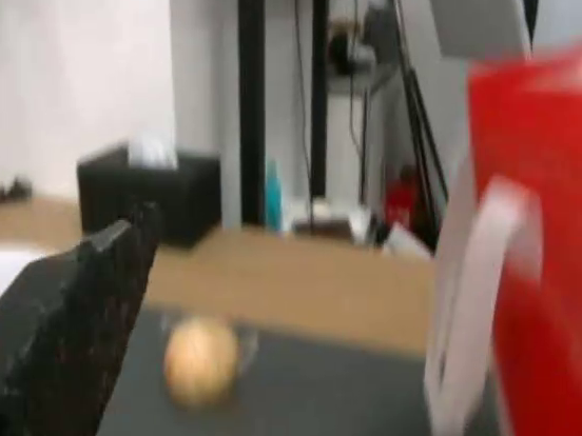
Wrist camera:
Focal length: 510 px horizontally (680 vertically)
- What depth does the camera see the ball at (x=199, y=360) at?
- About 52 cm.
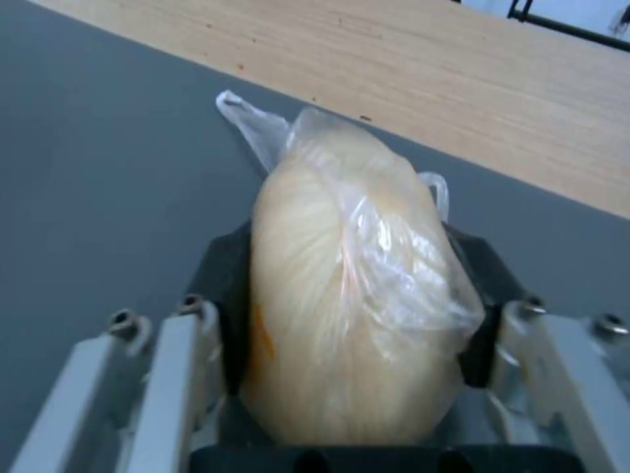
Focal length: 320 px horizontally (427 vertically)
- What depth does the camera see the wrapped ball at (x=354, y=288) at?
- About 8 cm.
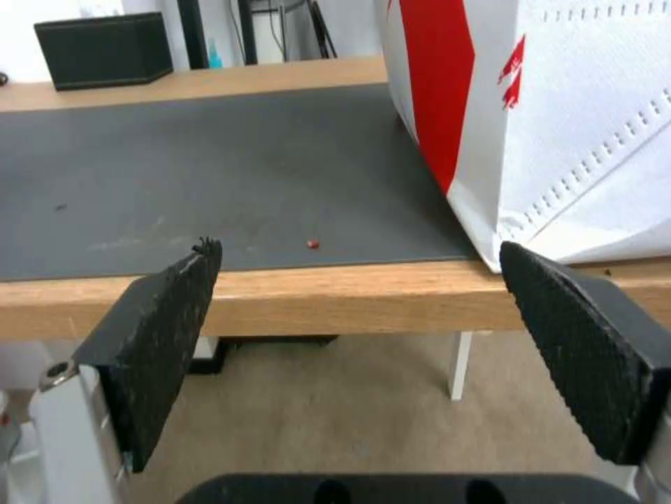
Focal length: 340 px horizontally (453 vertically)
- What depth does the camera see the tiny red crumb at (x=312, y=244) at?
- About 25 cm.
